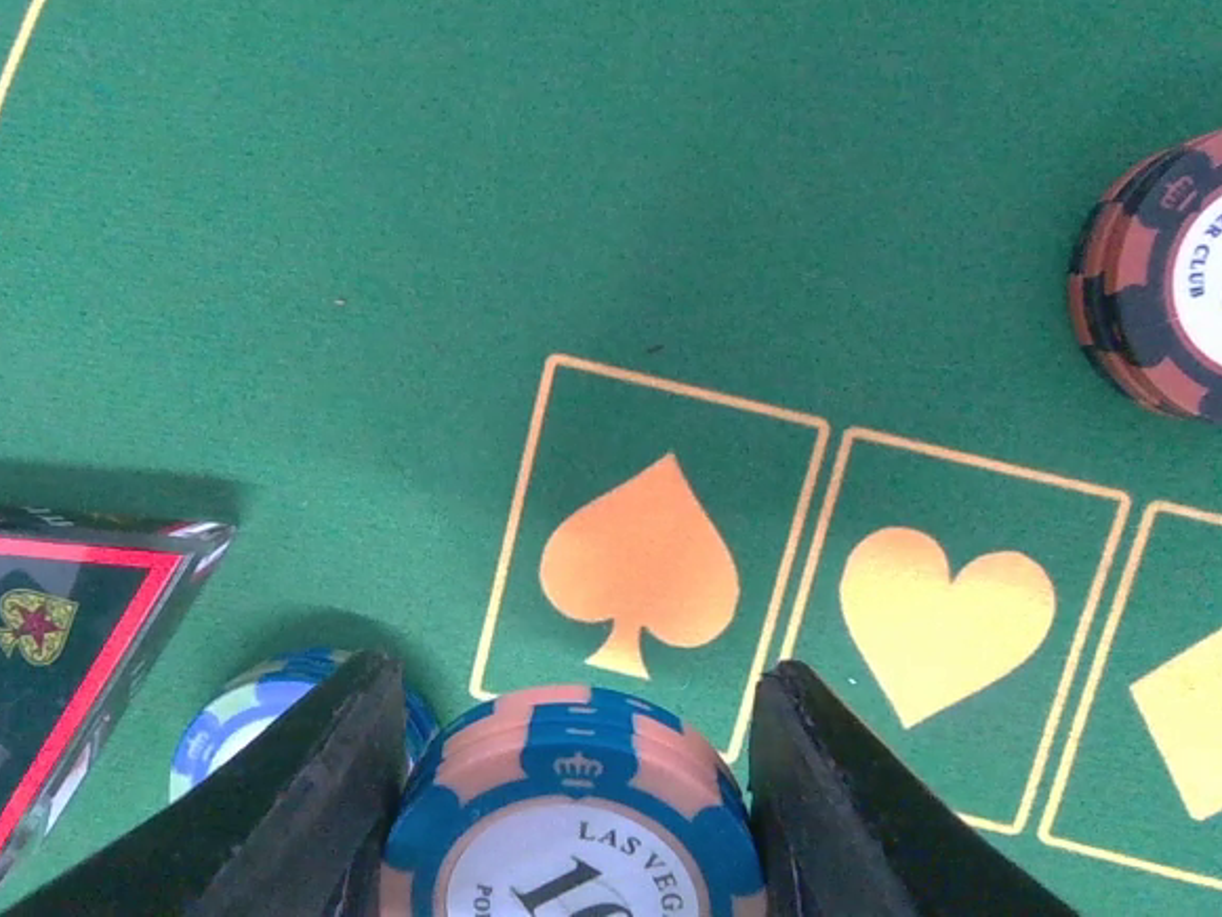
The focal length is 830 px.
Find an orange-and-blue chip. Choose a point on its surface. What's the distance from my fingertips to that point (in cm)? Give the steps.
Where the fingertips would meet: pixel (584, 702), depth ≈ 9.5 cm
Orange-and-blue chip: pixel (571, 829), depth ≈ 7.9 cm
Ahead = object depth − fingertip depth = 7.9 − 9.5 = -1.6 cm
Right of the fingertips ≈ -0.1 cm
Down from the fingertips ≈ 0.7 cm
Straight-line distance = √(ahead² + right² + down²) = √((-1.6)² + (-0.1)² + 0.7²) = 1.7 cm
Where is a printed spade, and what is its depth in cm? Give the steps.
Position in the image: (638, 566)
Edge pixels: (593, 499), (684, 646)
Span in the image = √((684 − 593)² + (646 − 499)²) = 173 px
Actual span ≈ 2.7 cm
Distance from the camera = focal length × actual span ÷ span in the image = 830 × 2.7 ÷ 173 = 13.0 cm
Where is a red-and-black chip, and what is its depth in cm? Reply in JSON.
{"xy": [1174, 276], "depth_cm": 10.6}
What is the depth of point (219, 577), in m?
0.13
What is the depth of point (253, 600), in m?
0.13
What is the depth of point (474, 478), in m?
0.12
